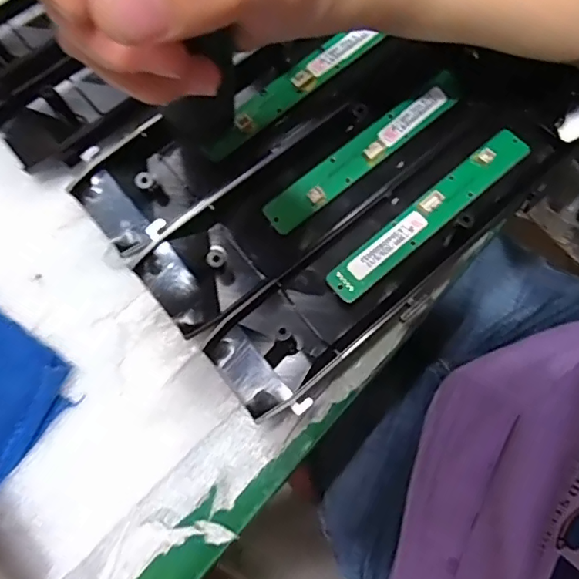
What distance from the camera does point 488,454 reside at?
36.4 centimetres

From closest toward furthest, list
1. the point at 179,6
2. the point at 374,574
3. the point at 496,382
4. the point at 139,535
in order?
the point at 179,6 < the point at 139,535 < the point at 496,382 < the point at 374,574

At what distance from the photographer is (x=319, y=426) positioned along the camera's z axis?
0.28m

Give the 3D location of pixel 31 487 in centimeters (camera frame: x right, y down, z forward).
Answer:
(-11.9, 8.9, 27.3)

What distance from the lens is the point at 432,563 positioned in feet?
1.21

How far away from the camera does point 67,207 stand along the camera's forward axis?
0.961 ft

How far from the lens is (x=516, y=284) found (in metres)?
0.47

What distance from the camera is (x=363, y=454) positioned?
1.463 ft

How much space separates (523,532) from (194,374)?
0.19 m

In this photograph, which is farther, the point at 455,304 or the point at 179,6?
the point at 455,304

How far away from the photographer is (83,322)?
0.28 metres

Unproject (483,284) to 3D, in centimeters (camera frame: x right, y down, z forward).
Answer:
(17.4, -0.6, 47.3)

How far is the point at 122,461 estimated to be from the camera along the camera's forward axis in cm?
27.2

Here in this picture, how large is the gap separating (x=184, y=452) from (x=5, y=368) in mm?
96

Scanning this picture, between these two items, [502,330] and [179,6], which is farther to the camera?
[502,330]

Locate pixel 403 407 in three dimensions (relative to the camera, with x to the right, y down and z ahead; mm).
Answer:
(98, 97, 469)

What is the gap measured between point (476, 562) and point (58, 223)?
302 millimetres

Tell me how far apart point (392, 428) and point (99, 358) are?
26.7 cm

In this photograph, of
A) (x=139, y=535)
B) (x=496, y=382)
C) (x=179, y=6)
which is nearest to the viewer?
(x=179, y=6)

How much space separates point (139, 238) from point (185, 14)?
0.19 meters

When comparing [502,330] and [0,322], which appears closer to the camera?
[0,322]

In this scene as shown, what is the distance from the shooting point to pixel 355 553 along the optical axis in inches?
18.03

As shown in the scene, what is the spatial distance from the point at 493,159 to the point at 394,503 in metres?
0.28
